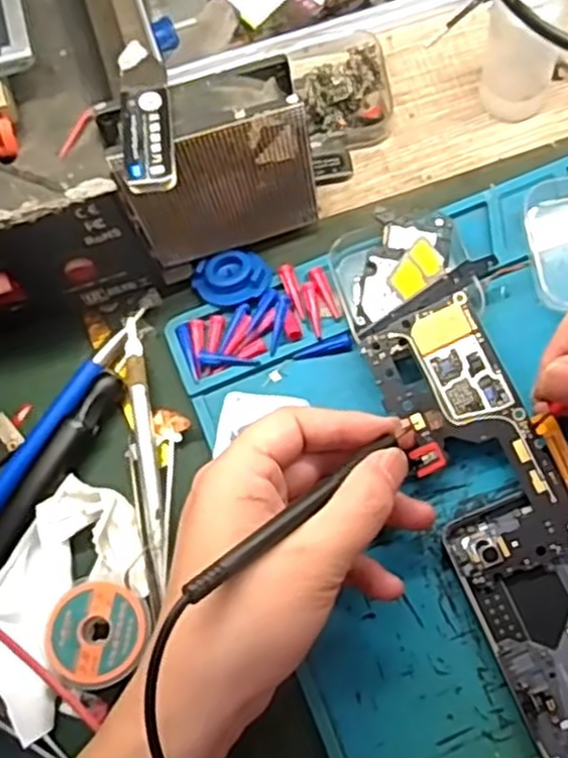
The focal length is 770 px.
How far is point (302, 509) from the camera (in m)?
0.290
